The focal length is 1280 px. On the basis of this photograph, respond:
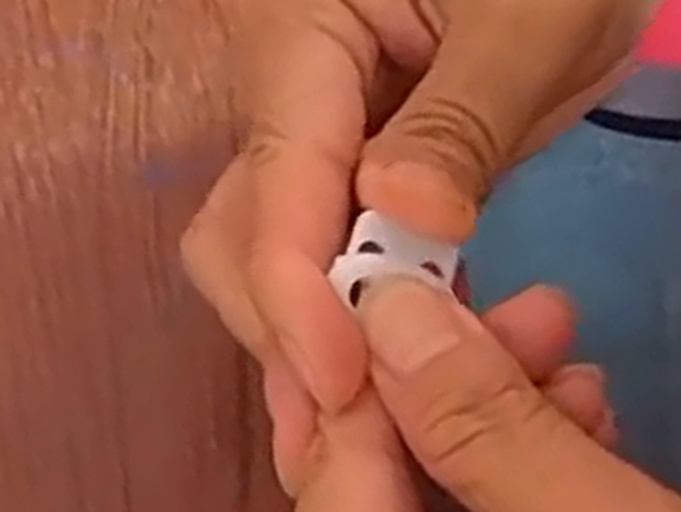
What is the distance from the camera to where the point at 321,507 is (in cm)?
20.2

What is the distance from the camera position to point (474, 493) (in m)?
0.192

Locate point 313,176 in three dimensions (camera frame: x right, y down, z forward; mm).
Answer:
(-5, -14, 221)

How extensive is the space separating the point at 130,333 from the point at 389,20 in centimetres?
11.3

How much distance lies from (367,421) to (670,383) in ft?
0.859

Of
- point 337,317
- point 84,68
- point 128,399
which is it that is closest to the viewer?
point 337,317

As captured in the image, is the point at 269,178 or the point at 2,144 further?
the point at 2,144

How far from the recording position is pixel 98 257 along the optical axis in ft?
1.050

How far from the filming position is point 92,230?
1.058 ft

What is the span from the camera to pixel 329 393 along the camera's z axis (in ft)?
0.680

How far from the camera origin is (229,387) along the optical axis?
0.312 metres

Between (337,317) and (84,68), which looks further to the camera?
(84,68)

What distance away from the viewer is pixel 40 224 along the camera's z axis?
0.323m

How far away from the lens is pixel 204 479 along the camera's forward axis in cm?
30.3

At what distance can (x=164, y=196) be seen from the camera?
1.074 ft

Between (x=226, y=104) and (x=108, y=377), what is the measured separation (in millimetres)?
81

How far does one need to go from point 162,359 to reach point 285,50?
107 millimetres

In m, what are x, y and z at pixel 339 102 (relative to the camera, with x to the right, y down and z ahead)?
(0.000, -0.027, 0.229)

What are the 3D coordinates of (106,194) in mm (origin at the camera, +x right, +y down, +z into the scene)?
(-60, -16, 326)

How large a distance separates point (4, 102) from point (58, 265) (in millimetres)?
52

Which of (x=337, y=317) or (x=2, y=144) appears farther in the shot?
(x=2, y=144)

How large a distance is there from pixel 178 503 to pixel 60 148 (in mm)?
98

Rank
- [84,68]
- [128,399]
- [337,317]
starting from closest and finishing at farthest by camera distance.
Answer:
[337,317]
[128,399]
[84,68]
